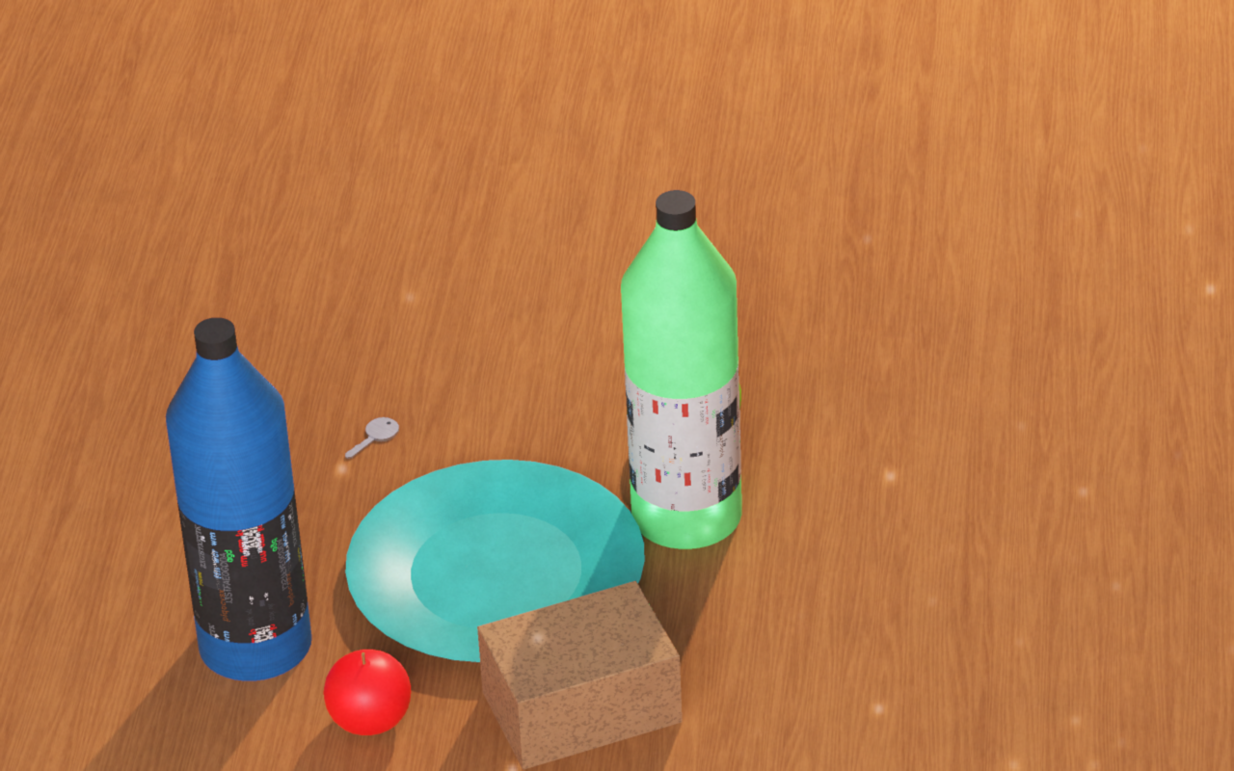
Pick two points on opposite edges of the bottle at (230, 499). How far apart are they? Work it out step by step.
Physical size ≈ 8.6 cm
Edges: (179, 507), (294, 490)
Apparent size = √((294 - 179)² + (507 - 490)²) = 116 px
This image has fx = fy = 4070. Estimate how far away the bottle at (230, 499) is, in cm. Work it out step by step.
Distance from the camera = focal length × physical size / apparent size = 4070 × 8.6 / 116 = 301.7 cm
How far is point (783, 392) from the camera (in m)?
3.356
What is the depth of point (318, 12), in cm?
380.3
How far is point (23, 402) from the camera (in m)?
3.384
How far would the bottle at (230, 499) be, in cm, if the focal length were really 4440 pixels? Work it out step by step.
Distance from the camera = focal length × physical size / apparent size = 4440 × 8.6 / 116 = 329.2 cm
